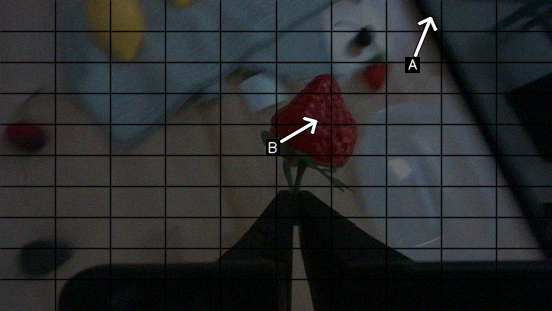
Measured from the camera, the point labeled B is 11.4 centimetres away.
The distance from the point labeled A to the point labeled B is 48.2 centimetres.
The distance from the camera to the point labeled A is 46.8 centimetres.
